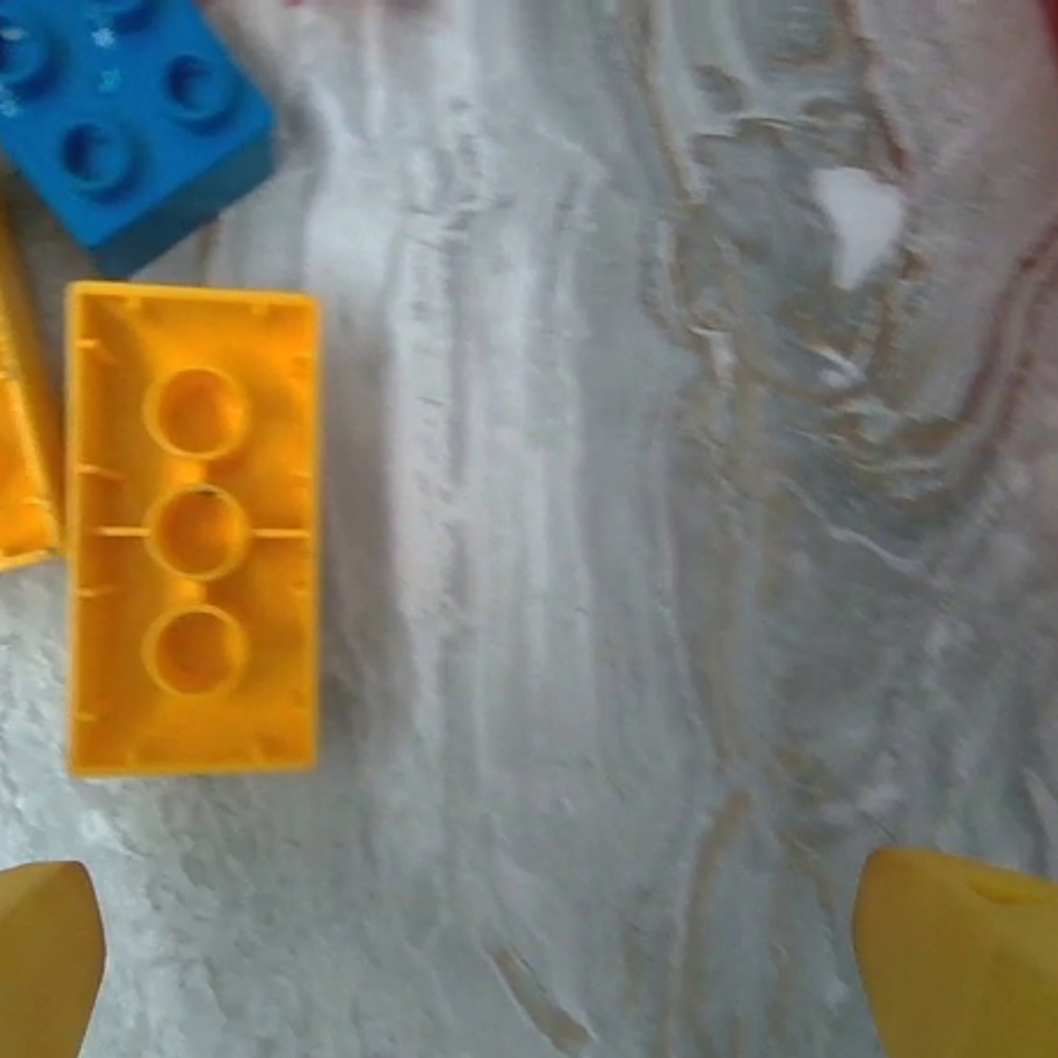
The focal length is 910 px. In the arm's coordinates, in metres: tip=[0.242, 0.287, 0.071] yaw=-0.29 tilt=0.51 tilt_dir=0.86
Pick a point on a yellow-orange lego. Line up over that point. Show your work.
Yellow-orange lego: pixel (196, 388)
Spot straight below the gripper: (401, 783)
Gap right in the picture ~ -0.030 m
Gap up in the picture ~ 0.060 m
Picture right, in the arm's axes = (cos(yaw), sin(yaw)) = (cos(-0.29), sin(-0.29)) = (0.958, -0.286)
Picture up, in the arm's axes = (-sin(yaw), cos(yaw)) = (0.286, 0.958)
Move = gap right * picture right + gap up * picture up = -0.030 * (0.958, -0.286) + 0.060 * (0.286, 0.958) = (-0.012, 0.066) m
Target = tip + move = (0.242, 0.287) + (-0.012, 0.066) = (0.230, 0.353) m
Distance to move = sqrt((-0.012)**2 + 0.066**2) = 0.067 m
Lined up before moving (within 0.02 m)? 0.067 >= 0.02, so no
